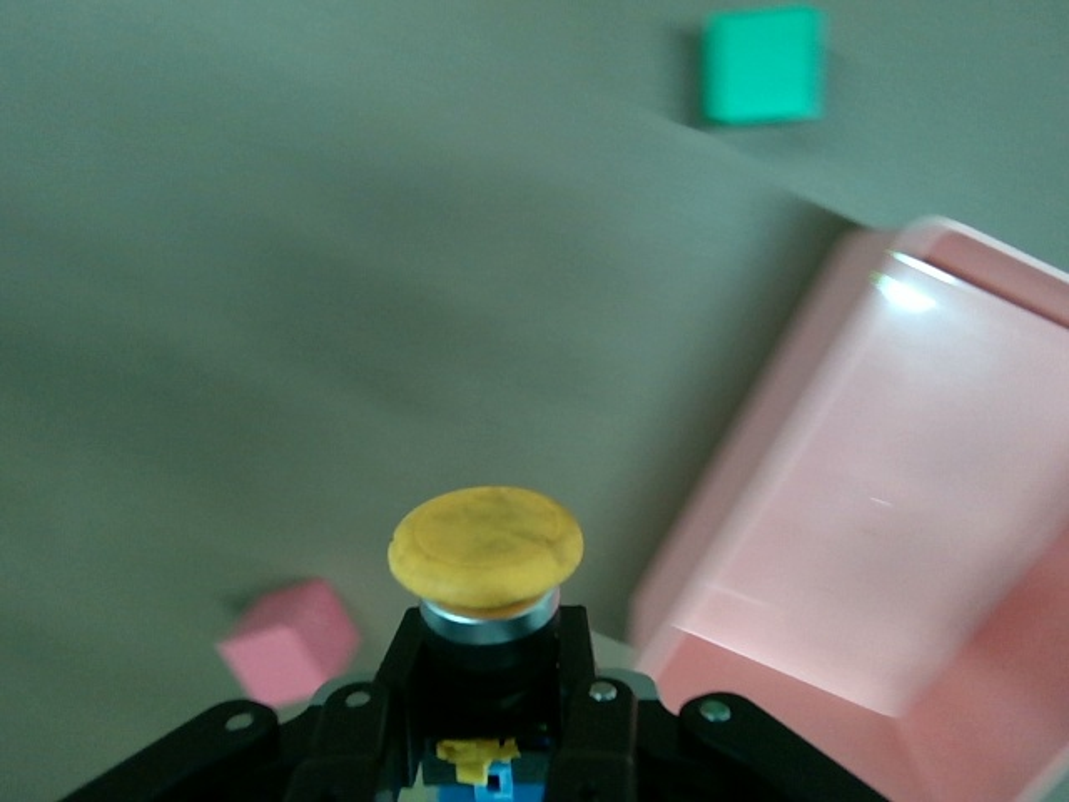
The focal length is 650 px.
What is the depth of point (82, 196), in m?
0.421
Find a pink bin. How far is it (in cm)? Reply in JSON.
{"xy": [859, 575], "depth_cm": 45.1}
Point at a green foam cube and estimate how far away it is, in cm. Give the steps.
Location: (762, 59)
Endpoints: (704, 65), (822, 65)
Size in pixels = 822 - 704 = 118 px
Physical size ≈ 5.6 cm
Distance = focal length · physical size / size in pixels = 650 · 5.6 / 118 = 30.8 cm
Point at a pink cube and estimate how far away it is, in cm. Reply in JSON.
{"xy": [294, 639], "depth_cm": 45.0}
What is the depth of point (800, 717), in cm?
44.6
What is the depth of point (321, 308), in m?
0.430
